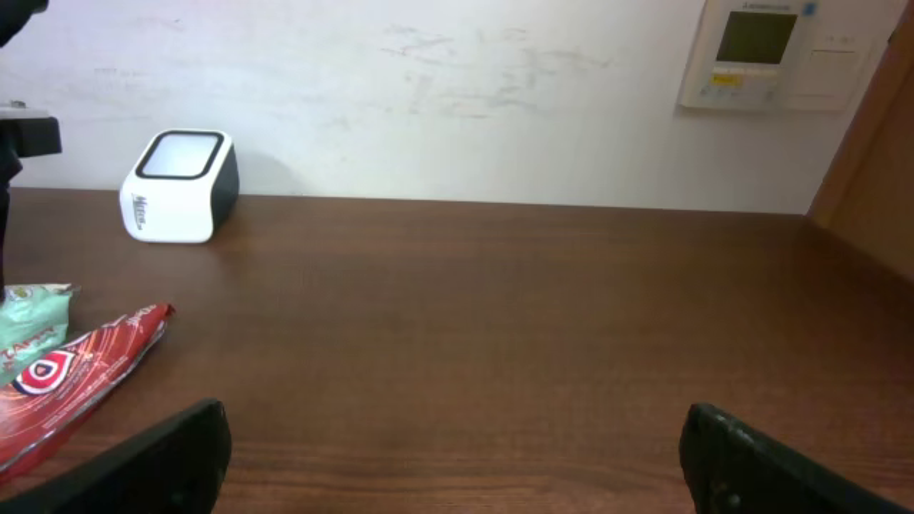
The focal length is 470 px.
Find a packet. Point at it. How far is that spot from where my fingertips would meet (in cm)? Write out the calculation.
Where the fingertips would meet: at (451, 425), depth ≈ 9.5 cm
Packet: at (49, 400), depth ≈ 27.1 cm
Forward = object depth - fingertip depth = 27.1 - 9.5 = 17.6 cm
Right of the fingertips ≈ -23.8 cm
Down from the fingertips ≈ 5.1 cm
Total distance = √(forward² + right² + down²) = √(17.6² + (-23.8)² + 5.1²) = 30.0 cm
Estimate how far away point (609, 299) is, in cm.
44.8
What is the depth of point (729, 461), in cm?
7.8
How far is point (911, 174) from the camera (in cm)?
55.1
